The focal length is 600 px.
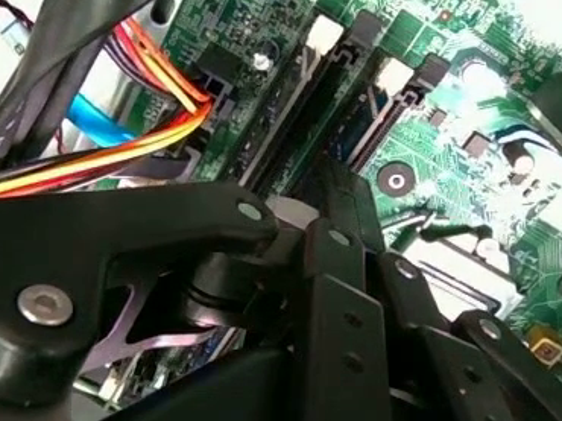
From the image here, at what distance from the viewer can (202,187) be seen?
11.3cm

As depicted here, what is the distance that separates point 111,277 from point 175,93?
64 mm

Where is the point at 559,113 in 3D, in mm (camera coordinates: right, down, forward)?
(61, -21, 131)

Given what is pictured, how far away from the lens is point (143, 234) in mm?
93

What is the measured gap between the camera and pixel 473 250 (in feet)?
0.64

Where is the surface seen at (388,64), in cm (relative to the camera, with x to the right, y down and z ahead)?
(2.7, -3.7, 15.2)

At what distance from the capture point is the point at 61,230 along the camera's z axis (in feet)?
0.28

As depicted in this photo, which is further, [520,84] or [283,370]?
[520,84]

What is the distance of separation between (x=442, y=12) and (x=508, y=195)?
61mm

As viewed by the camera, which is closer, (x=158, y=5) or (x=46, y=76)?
(x=46, y=76)

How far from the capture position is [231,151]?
0.18 metres

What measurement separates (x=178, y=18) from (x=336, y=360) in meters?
0.12

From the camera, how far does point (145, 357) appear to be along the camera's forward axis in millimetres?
212

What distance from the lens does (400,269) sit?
127 millimetres

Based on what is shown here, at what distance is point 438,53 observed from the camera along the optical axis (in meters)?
0.17

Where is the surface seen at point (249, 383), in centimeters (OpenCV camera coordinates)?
(-0.4, 2.3, 8.0)

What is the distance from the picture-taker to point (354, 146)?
0.563 ft

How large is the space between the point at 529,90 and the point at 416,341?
10.4 cm

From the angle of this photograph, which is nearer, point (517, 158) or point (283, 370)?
point (283, 370)

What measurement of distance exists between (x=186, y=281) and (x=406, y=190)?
10.0cm

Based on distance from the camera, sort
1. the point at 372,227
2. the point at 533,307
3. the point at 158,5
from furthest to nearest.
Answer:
the point at 533,307, the point at 158,5, the point at 372,227

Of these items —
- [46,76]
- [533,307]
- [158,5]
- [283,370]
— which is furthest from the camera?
[533,307]

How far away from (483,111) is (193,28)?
8.6 centimetres
